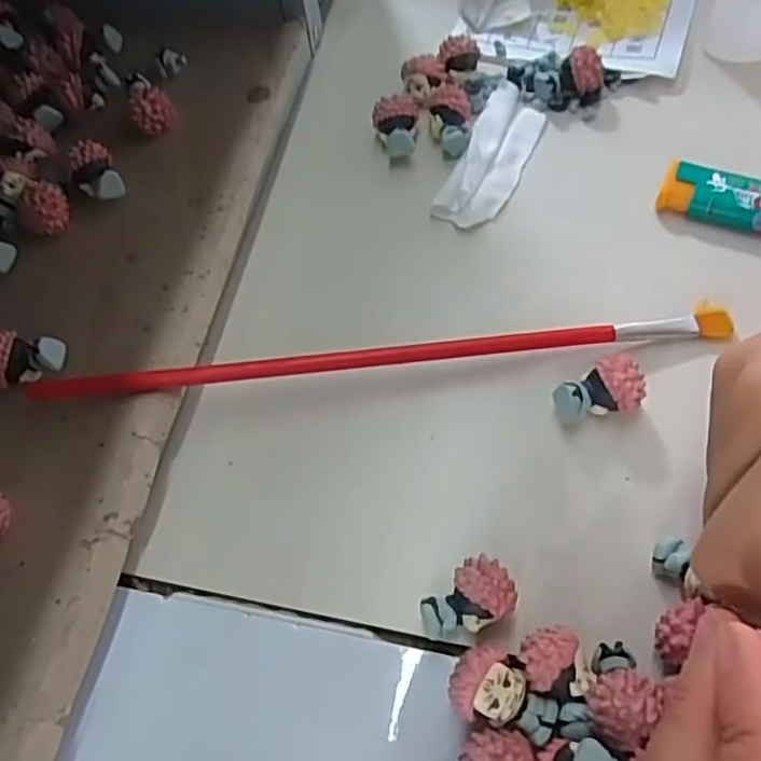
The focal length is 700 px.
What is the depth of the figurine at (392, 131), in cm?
30.8
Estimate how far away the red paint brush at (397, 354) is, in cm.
24.9
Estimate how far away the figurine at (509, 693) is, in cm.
19.5
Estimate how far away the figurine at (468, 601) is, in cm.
20.9
